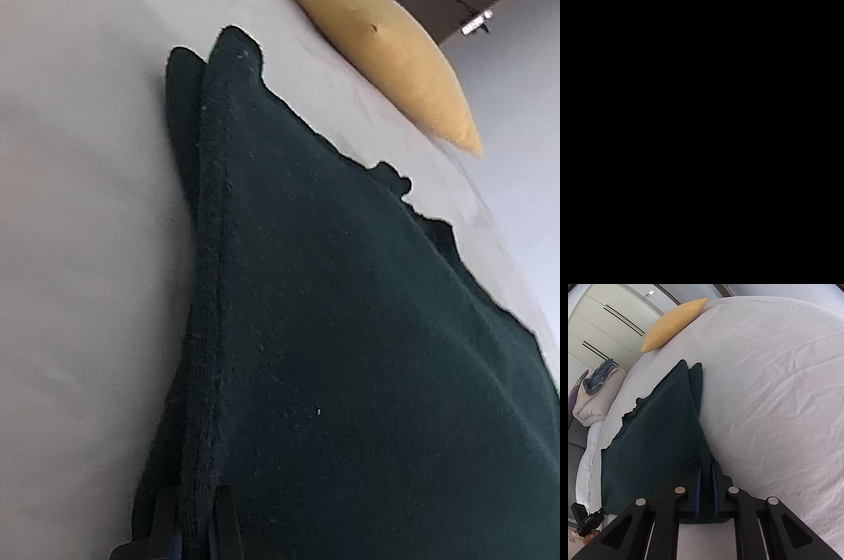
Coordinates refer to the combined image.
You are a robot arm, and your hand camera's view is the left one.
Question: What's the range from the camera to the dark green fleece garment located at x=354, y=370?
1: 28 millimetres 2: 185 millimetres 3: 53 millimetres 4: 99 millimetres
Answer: 2: 185 millimetres

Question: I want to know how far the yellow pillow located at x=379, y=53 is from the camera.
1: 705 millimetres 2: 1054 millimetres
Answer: 1: 705 millimetres

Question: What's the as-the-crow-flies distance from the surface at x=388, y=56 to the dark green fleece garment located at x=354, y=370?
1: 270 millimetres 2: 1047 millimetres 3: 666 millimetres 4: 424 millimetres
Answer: 3: 666 millimetres

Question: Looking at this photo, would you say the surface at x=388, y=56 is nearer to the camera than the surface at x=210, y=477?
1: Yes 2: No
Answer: 2: No

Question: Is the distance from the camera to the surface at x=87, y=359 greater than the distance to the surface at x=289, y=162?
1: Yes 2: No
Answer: 2: No

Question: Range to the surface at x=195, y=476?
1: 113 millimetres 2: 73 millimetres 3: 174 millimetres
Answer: 1: 113 millimetres

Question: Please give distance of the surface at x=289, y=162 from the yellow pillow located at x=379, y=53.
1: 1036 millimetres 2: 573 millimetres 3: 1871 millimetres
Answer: 2: 573 millimetres

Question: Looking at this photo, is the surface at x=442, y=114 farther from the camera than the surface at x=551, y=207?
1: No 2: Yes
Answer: 1: No

